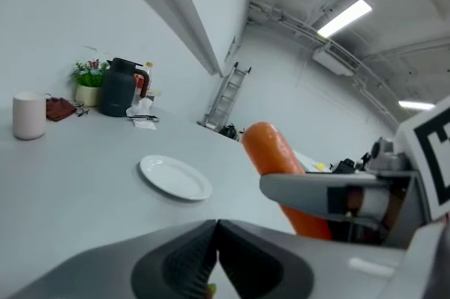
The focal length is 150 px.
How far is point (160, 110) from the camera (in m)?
0.866
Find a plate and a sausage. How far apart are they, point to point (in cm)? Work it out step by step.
Plate: pixel (175, 179), depth: about 31.9 cm
Sausage: pixel (281, 167), depth: about 13.1 cm
Difference across the image: about 15.3 cm
Depth difference = 31.9 - 13.1 = 18.8 cm
Total distance = sqrt(difference across the image^2 + depth difference^2) = sqrt(15.3^2 + 18.8^2) = 24.2 cm
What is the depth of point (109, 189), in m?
0.224
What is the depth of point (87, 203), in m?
0.179
